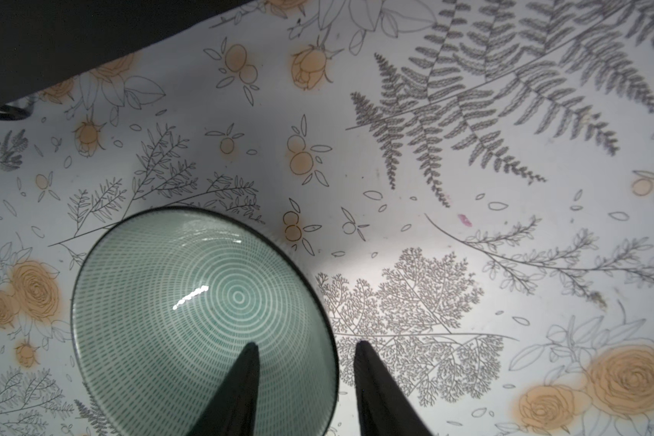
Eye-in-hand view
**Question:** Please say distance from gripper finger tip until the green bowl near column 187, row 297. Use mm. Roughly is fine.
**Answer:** 82 millimetres.

